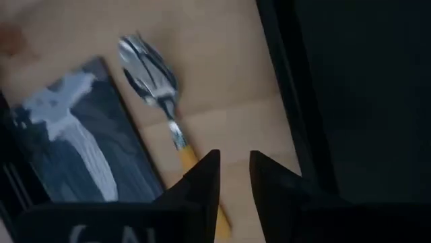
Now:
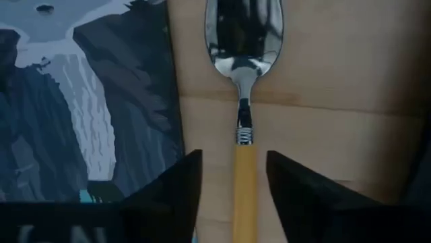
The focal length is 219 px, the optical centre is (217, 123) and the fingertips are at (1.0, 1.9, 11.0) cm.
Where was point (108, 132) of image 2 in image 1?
[105, 165]
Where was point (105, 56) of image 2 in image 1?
[89, 118]
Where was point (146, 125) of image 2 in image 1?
[124, 154]
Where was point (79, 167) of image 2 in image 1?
[97, 193]
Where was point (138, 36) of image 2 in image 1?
[101, 100]
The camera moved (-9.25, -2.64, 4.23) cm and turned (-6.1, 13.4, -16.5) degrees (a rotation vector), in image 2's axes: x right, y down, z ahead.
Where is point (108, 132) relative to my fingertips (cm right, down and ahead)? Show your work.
Same point in image 1: (105, 165)
Lens distortion: small
With the camera's turn undone = (105, 165) rotated by (6.1, -13.4, 16.5) degrees = (26, 100)
Parallax in x = 26 - 108 = -82 px
Pixels from centre = 26 - 217 = -191 px
Depth = (focal length × move right - pixels from centre × move ahead) / parallax = (219 × (-9.25) - (-191) × 4.23) / (-82) = (-2025.75 - (-807.93)) / (-82) = -1217.82 / (-82) = 14.9 cm
Right of the camera = (x - centre x) × depth / focal length = (108 - 217) × 14.9 / 219 = -7.4 cm
Down from the camera = (y - centre y) × depth / focal length = (132 - 123) × 14.9 / 219 = 0.6 cm
Offset = (right, down, depth) - fingertips = (-7.4, 0.6, 14.9) - (1.0, 1.9, 11.0) = (-8.4, -1.3, 3.9) cm
If I closed now, would that point be between the fingertips? no
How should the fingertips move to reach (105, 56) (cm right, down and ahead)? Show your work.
Same point in image 1: (89, 118)
Lens distortion: small
With the camera's turn undone = (89, 118) rotated by (6.1, -13.4, 16.5) degrees = (17, 39)
Parallax in x = 17 - 105 = -88 px
Pixels from centre = 17 - 217 = -200 px
Depth = (focal length × move right - pixels from centre × move ahead) / parallax = (219 × (-9.25) - (-200) × 4.23) / (-88) = (-2025.75 - (-846)) / (-88) = -1179.75 / (-88) = 13.4 cm
Right of the camera = (x - centre x) × depth / focal length = (105 - 217) × 13.4 / 219 = -6.9 cm
Down from the camera = (y - centre y) × depth / focal length = (56 - 123) × 13.4 / 219 = -4.1 cm
Offset = (right, down, depth) - fingertips = (-6.9, -4.1, 13.4) - (1.0, 1.9, 11.0) = (-7.9, -6.0, 2.4) cm
If I closed now, would that point be between the fingertips? no
